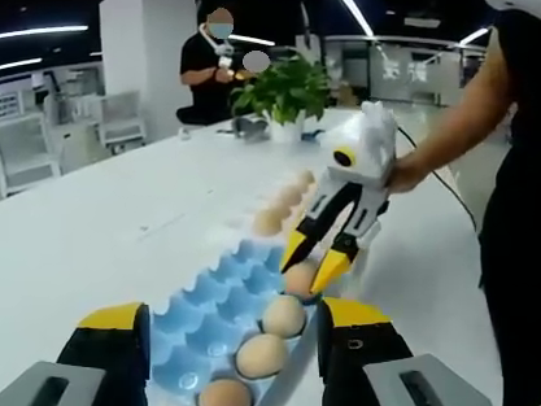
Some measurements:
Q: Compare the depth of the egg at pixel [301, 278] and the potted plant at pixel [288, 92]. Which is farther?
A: the potted plant
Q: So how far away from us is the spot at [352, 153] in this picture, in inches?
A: about 10.6 inches
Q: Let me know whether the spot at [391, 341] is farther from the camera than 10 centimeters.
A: no
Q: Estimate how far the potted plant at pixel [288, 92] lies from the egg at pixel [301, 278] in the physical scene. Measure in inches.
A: about 29.1 inches
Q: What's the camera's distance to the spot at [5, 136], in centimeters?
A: about 109.1 centimeters
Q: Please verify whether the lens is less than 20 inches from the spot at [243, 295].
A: yes
